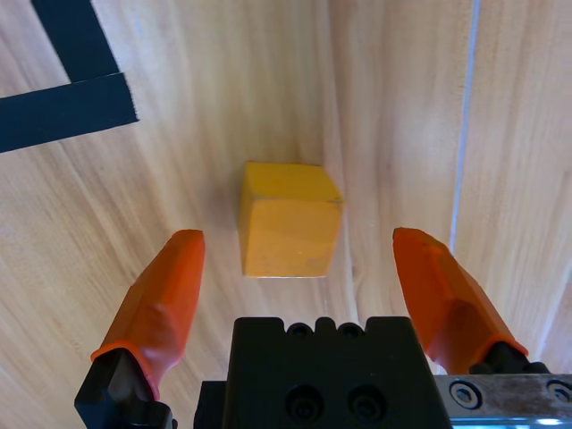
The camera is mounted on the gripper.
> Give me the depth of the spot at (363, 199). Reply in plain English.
From the lens, the spot at (363, 199) is about 19.2 cm away.
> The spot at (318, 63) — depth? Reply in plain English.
From the viewpoint of this photo, the spot at (318, 63) is 15.2 cm away.
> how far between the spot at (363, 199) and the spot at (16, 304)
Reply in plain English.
Going straight from the spot at (363, 199) to the spot at (16, 304) covers 19.5 cm.
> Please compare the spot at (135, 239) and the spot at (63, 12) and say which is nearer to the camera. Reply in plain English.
Of the spot at (135, 239) and the spot at (63, 12), the camera is closer to the spot at (63, 12).
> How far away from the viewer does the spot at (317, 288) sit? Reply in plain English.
From the lens, the spot at (317, 288) is about 22.0 cm away.
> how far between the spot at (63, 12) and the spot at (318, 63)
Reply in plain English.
The vector from the spot at (63, 12) to the spot at (318, 63) has a length of 9.9 cm.
